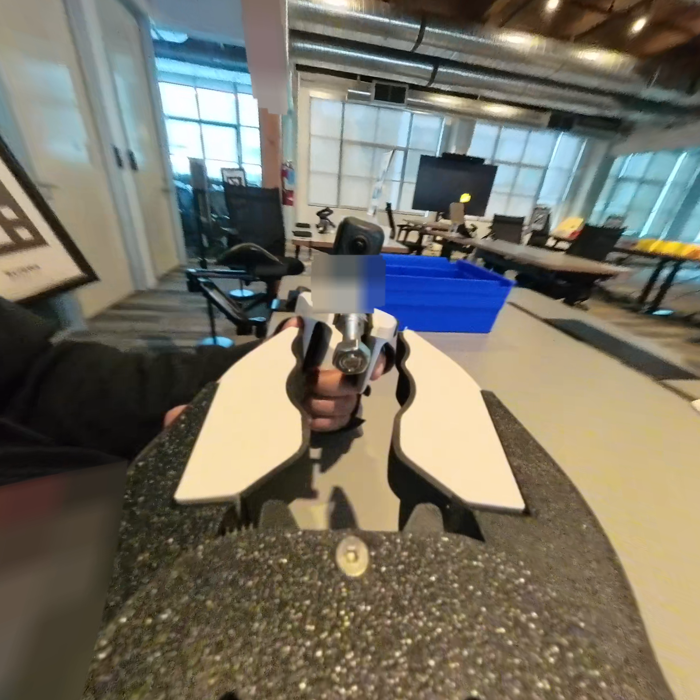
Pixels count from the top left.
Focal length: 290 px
Input: So which is further, the point at x=180, y=273 or the point at x=688, y=465?
(A) the point at x=688, y=465
(B) the point at x=180, y=273
Output: B
Input: What distance is the point at x=212, y=473 from the camera at?
(A) 0.014 metres
(B) 0.065 metres
(C) 0.030 metres
Output: B
Input: What's the distance from my viewpoint to the point at x=528, y=101?
(A) 4.537 metres
(B) 8.927 metres
Output: A
